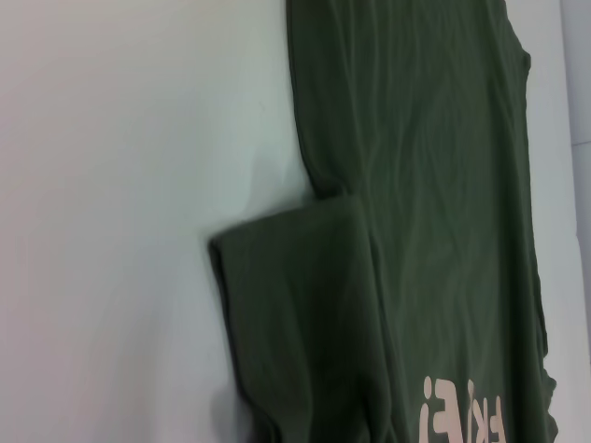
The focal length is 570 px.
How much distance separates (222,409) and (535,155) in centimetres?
64.4

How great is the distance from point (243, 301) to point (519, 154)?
1.640 ft

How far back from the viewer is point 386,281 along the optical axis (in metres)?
0.308

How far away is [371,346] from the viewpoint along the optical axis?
0.806 ft

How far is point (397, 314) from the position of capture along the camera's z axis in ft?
1.042

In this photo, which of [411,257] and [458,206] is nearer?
[411,257]

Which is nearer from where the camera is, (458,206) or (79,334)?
(79,334)

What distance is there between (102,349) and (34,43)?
9.0cm

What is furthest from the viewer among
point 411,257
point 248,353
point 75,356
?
point 411,257

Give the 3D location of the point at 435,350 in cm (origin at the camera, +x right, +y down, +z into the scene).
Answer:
(8.8, 8.2, 36.2)

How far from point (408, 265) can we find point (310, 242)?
11.9cm

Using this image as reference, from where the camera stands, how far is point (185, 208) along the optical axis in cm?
20.3

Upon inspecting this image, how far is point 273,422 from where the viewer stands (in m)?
0.223

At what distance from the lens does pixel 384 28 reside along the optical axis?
37.1 centimetres

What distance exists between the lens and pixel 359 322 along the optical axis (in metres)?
0.245

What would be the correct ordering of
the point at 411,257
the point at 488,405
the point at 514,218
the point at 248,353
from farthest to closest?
the point at 514,218 → the point at 488,405 → the point at 411,257 → the point at 248,353

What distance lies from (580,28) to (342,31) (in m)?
0.934

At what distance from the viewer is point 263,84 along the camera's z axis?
0.255m

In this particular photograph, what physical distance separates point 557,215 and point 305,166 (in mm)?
645

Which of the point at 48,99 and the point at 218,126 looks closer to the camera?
the point at 48,99

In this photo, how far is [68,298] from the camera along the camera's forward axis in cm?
15.9

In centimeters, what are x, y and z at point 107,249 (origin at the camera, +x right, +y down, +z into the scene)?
(-5.7, 0.9, 17.3)

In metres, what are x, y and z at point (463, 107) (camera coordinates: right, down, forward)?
(0.144, -0.098, 0.494)
